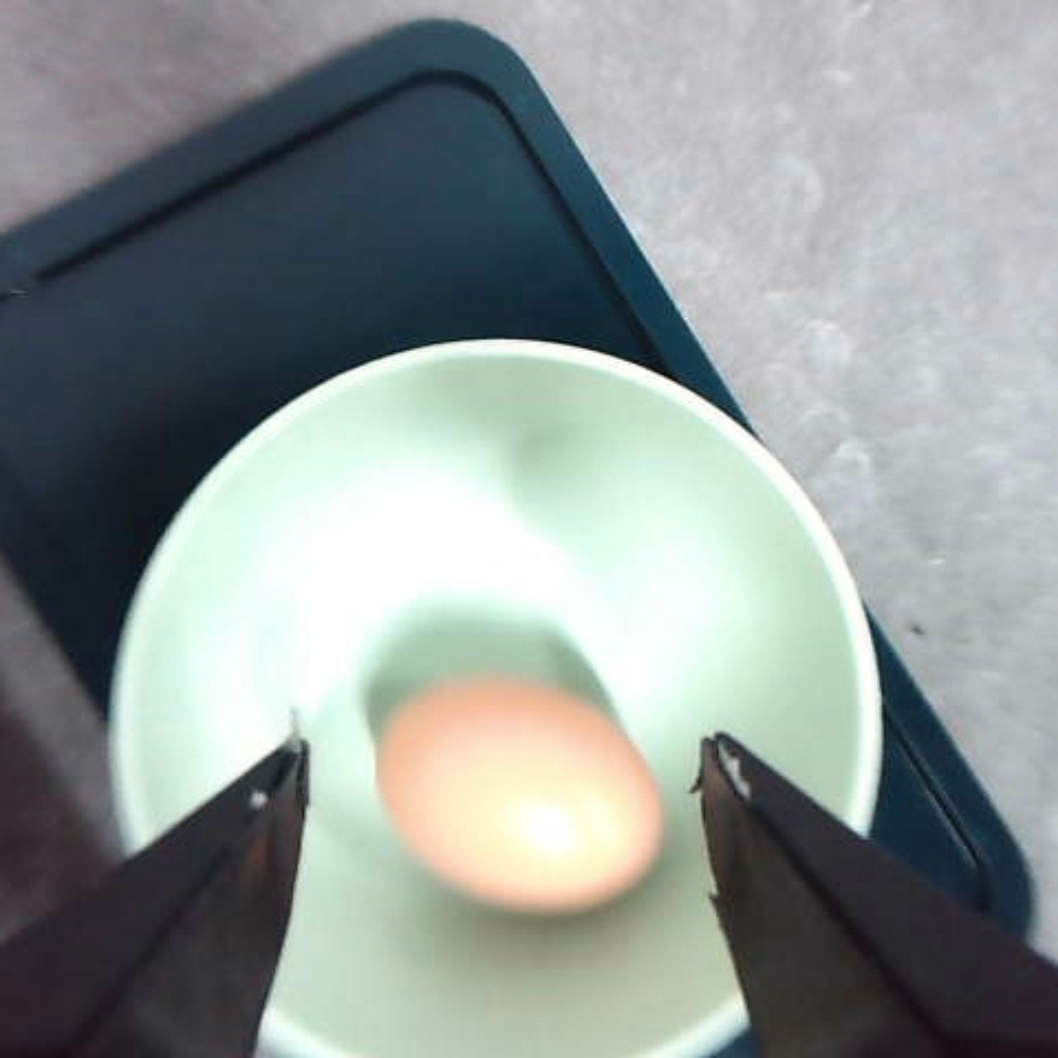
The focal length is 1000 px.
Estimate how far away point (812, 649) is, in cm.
19.9
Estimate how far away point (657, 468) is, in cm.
20.8
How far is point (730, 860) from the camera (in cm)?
11.1
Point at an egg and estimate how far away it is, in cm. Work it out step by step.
Position in the image: (514, 787)
Edge pixels: (382, 794), (657, 794)
Span in the image = 657 - 382 = 275 px
Physical span ≈ 5.9 cm
Distance = focal length * physical span / span in the image = 1000 * 5.9 / 275 = 21.5 cm
